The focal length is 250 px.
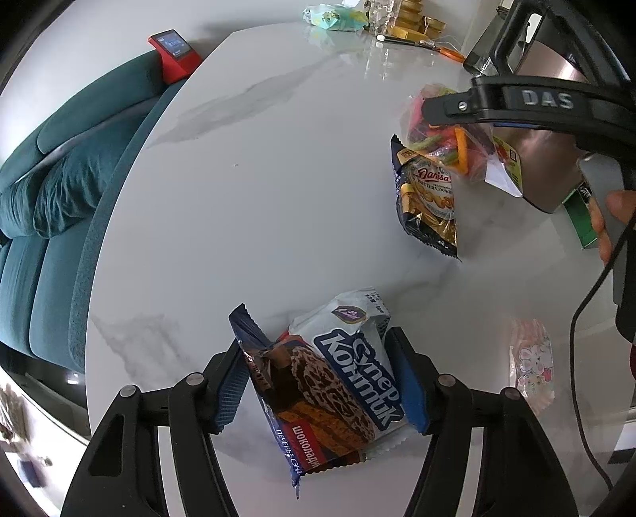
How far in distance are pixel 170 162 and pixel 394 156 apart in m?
0.19

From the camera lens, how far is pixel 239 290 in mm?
133

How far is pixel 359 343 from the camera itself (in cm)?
9.0

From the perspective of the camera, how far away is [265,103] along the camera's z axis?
21.4 cm

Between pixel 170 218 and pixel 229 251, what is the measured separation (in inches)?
2.31

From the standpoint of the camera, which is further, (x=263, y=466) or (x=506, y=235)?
(x=506, y=235)

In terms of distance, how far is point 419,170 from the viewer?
142 millimetres

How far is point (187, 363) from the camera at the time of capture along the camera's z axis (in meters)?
0.11

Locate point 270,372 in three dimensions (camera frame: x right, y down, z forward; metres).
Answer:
(-0.018, 0.038, 0.081)

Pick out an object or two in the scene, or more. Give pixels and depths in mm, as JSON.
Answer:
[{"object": "table", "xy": [259, 179], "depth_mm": 167}, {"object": "chocolate biscuit packet", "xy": [330, 386], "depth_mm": 80}]

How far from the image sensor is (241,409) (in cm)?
10.8

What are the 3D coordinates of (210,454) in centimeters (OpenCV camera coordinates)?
(-2.8, 4.8, 4.4)

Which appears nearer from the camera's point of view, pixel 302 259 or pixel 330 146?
pixel 302 259

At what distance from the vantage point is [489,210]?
17.3cm

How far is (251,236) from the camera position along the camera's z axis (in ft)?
0.48

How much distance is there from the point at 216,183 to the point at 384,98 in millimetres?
221

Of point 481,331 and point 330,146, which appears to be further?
point 330,146

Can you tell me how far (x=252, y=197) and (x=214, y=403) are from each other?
13.3cm
